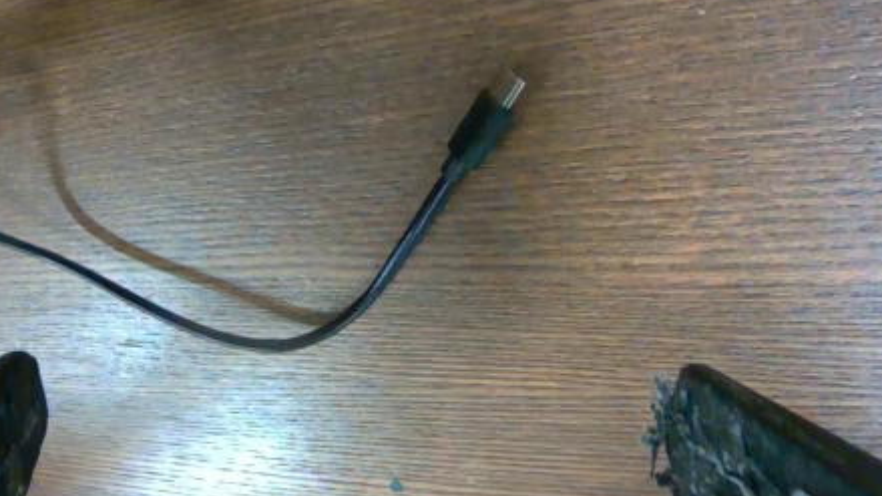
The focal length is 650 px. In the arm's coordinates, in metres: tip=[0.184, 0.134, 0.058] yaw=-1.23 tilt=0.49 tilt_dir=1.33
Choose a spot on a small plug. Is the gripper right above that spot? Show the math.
Small plug: pixel (485, 123)
Spot straight below the gripper: (481, 255)
Error right in the image ≈ 0.000 m
Error up in the image ≈ 0.033 m
Image right, in the arm's axes = (cos(yaw), sin(yaw)) = (cos(-1.23), sin(-1.23)) = (0.334, -0.942)
Image up, in the arm's axes = (-sin(yaw), cos(yaw)) = (0.942, 0.334)
Move = error right · image right + error up · image up = 0.000 · (0.334, -0.942) + 0.033 · (0.942, 0.334) = (0.031, 0.011) m
Goal = tip + move = (0.184, 0.134) + (0.031, 0.011) = (0.215, 0.145) m
Distance to move = √(0.031² + 0.011²) = 0.033 m
Lined up (within 0.02 m)? 0.033 ≥ 0.02, so no
